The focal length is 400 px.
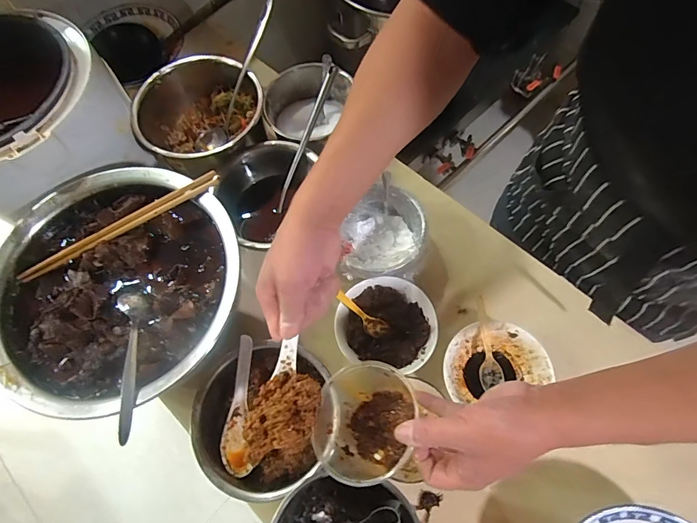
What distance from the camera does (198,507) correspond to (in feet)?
3.769

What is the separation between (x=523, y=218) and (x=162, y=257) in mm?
545

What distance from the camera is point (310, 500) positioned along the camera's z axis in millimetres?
497

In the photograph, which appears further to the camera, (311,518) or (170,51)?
(170,51)

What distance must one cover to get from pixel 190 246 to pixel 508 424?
39.8 cm

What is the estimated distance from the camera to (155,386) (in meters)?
0.411

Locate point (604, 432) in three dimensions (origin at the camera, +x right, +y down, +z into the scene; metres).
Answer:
(0.193, 0.129, 0.302)

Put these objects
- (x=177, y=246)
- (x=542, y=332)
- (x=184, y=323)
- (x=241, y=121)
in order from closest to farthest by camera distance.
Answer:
(x=184, y=323) < (x=177, y=246) < (x=542, y=332) < (x=241, y=121)

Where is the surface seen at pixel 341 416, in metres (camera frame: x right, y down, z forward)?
(-0.008, 0.171, 0.440)

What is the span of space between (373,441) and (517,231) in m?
0.437

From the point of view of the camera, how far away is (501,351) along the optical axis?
0.548 meters

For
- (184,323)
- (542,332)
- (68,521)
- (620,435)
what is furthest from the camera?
(68,521)

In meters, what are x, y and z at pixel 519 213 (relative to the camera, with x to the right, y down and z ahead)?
(0.283, -0.079, 0.665)

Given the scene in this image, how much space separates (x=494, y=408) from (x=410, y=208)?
0.316 meters

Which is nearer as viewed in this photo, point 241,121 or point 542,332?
point 542,332

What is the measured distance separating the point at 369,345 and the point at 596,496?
0.324m

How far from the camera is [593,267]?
54.7cm

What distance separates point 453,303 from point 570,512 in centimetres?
28.5

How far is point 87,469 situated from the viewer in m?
1.150

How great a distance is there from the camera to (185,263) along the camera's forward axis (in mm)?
495

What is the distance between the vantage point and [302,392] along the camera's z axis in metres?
0.374

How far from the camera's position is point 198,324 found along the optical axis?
453 mm

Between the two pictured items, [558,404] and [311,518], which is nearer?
[558,404]
